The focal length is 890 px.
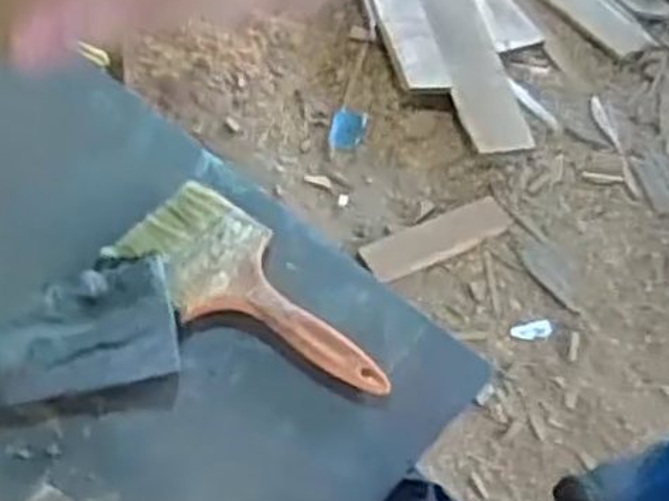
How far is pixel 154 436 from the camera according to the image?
1.637 feet

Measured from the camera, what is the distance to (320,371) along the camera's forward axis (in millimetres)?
532

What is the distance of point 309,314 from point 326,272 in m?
0.05

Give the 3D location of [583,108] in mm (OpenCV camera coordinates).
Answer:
(514, -294, 1865)

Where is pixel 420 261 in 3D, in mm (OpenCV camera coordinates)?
(151, 18, 1581)

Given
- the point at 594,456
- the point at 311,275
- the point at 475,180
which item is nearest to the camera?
the point at 311,275

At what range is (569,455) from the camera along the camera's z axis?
1352 mm

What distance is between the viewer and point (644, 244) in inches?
64.92

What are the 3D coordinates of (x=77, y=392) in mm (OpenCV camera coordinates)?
(-146, 81, 504)

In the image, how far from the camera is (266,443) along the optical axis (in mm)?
507

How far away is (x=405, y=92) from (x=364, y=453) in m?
1.35

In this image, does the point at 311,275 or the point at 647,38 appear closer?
the point at 311,275

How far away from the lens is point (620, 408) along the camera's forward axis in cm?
143.0

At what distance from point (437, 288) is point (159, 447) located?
108.3 cm

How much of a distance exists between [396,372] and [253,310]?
3.73 inches

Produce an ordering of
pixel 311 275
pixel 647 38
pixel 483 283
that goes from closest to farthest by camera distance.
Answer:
pixel 311 275 < pixel 483 283 < pixel 647 38

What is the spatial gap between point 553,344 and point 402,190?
15.74 inches

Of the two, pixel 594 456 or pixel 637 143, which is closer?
pixel 594 456

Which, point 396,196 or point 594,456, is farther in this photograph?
point 396,196

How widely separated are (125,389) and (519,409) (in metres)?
0.99

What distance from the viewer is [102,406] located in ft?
1.66

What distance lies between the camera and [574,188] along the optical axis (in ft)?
5.64

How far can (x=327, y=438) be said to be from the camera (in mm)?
512
